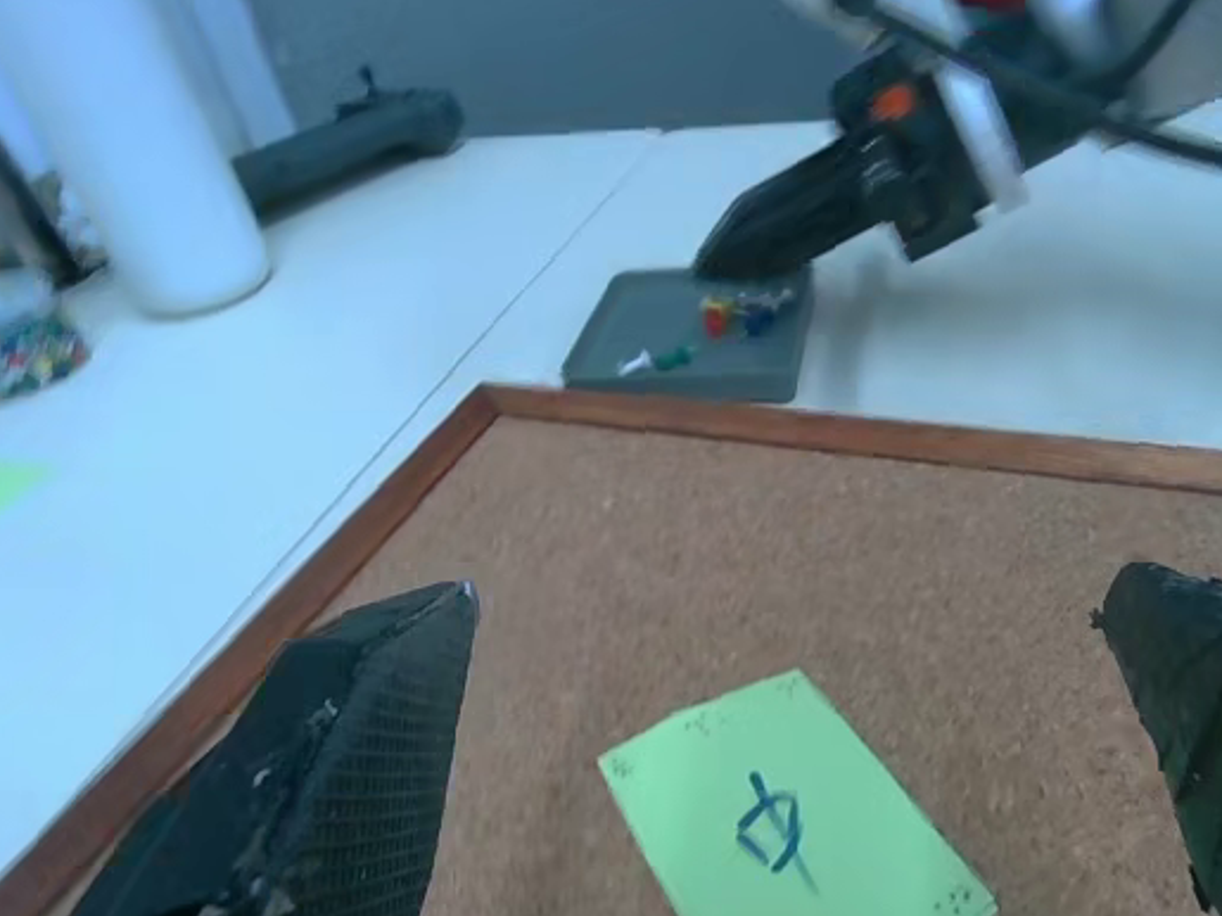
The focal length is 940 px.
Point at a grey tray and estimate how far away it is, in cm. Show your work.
Pixel: (651, 309)
Opposite edges: (584, 327), (802, 336)
Size in the image = √((802 - 584)² + (336 - 327)²) = 218 px
True size ≈ 9.2 cm
Depth = focal length × true size / size in the image = 940 × 9.2 / 218 = 39.7 cm
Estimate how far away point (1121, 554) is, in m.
0.24
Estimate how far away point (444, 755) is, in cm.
9.2
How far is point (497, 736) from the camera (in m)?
0.22
